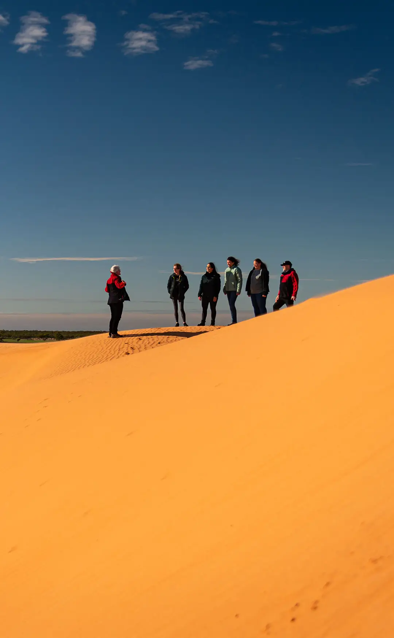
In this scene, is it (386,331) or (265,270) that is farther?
(265,270)

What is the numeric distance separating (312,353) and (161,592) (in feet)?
10.5

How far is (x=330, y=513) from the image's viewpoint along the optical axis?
326cm

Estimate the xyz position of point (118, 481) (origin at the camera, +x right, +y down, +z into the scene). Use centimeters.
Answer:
(-68, 141, 470)

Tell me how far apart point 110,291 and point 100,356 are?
213cm

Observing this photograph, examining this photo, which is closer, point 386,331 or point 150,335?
point 386,331

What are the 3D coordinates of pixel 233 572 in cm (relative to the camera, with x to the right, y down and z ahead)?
(21, 149, 318)

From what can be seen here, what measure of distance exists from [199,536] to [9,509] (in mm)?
2324

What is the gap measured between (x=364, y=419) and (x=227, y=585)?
1628 mm

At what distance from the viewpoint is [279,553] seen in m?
3.16

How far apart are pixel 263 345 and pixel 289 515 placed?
3603mm

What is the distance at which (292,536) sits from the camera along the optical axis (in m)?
3.24

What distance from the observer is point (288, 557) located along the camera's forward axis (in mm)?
3104

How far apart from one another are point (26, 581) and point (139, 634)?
1.36 meters

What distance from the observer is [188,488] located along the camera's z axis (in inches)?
163

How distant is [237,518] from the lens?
142 inches

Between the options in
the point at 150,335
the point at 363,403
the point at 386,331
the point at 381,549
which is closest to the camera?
the point at 381,549

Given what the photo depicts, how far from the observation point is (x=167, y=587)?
329 centimetres

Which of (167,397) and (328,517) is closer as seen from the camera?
(328,517)

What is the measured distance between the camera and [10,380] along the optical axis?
51.7ft

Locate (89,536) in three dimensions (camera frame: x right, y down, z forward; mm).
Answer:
(-829, 1671, 4168)

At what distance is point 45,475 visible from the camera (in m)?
5.43

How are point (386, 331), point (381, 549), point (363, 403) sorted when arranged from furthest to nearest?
point (386, 331)
point (363, 403)
point (381, 549)
